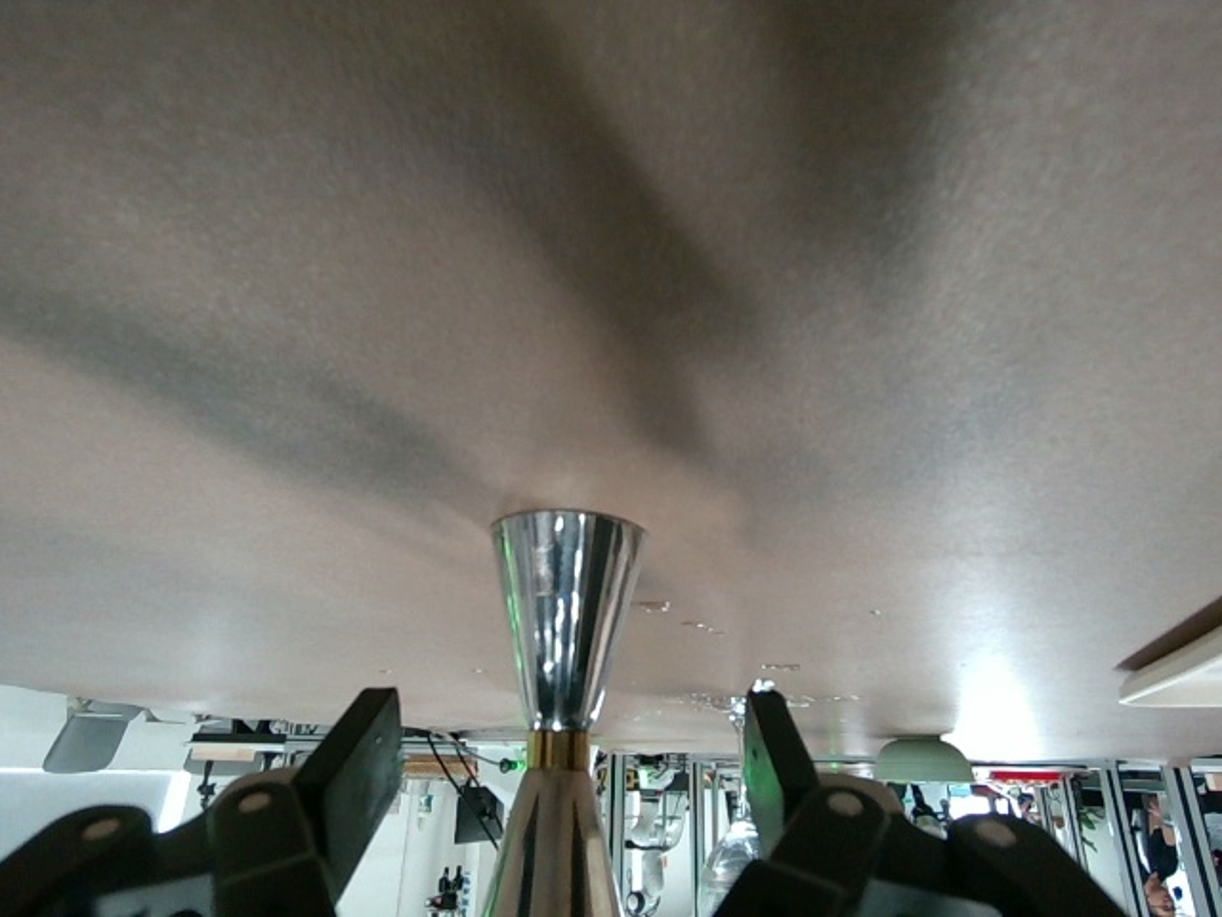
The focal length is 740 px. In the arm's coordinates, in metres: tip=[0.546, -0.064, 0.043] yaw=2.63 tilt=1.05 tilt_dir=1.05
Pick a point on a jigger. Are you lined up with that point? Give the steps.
Jigger: at (566, 558)
Where the gripper would land if lowered straight down: (570, 746)
Error right in the image: about -0.001 m
Error up in the image: about 0.011 m
Image right, in the arm's axes = (cos(yaw), sin(yaw)) = (cos(2.63), sin(2.63)) = (-0.872, 0.490)
Image up, in the arm's axes = (-sin(yaw), cos(yaw)) = (-0.490, -0.872)
Move = error right * image right + error up * image up = -0.001 * (-0.872, 0.490) + 0.011 * (-0.490, -0.872) = (-0.005, -0.010) m
Goal = tip + move = (0.546, -0.064) + (-0.005, -0.010) = (0.541, -0.074) m
Length of the move = sqrt((-0.005)^2 + (-0.010)^2) = 0.011 m
Lined up (within 0.02 m)? 0.011 < 0.02, so yes
